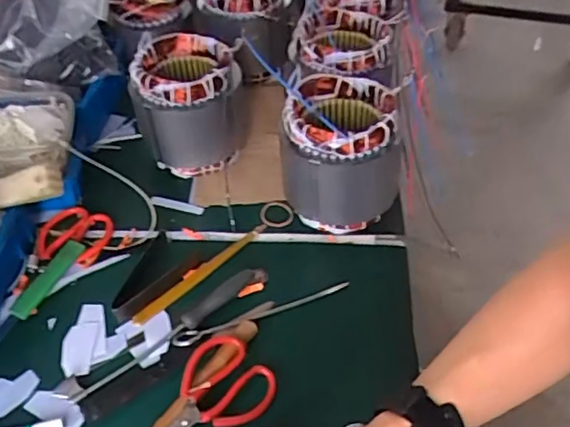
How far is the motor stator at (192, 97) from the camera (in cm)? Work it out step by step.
Endpoints: (183, 32), (183, 178)
Real span ≈ 21.4 cm
Apparent span = 178 - 32 = 146 px
Focal length ≈ 590 px
Depth = focal length * real span / apparent span = 590 * 21.4 / 146 = 86.5 cm
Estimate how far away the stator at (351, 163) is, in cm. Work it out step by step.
Endpoints: (341, 75), (341, 234)
Real span ≈ 20.9 cm
Apparent span = 234 - 75 = 159 px
Depth = focal length * real span / apparent span = 590 * 20.9 / 159 = 77.6 cm
